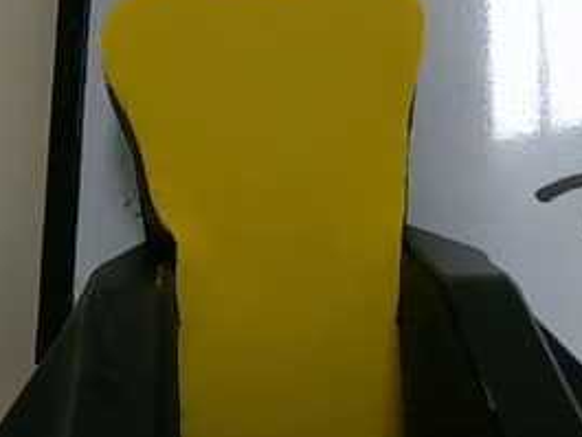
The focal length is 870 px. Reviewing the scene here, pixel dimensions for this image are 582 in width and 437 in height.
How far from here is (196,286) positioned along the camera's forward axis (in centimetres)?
8.7

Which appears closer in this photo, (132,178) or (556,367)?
(556,367)

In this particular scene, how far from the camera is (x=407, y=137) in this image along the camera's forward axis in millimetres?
93

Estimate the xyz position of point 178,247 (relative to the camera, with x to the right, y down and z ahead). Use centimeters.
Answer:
(-1.1, 0.3, 8.7)

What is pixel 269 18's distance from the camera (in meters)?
0.092

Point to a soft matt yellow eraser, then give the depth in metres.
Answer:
[273,255], 0.088 metres

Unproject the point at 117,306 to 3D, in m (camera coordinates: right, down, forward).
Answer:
(-0.016, 0.008, 0.076)

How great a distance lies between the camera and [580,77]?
11.6 cm

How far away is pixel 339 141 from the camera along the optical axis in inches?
3.54

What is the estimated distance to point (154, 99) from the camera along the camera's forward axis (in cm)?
9.0

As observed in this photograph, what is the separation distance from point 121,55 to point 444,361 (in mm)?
45

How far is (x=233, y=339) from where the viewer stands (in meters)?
0.088

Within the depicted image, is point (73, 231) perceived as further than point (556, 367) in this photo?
Yes

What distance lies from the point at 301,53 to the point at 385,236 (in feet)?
0.068

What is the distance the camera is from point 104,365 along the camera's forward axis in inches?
2.76

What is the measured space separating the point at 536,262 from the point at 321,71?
41mm

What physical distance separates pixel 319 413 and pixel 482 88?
51 millimetres
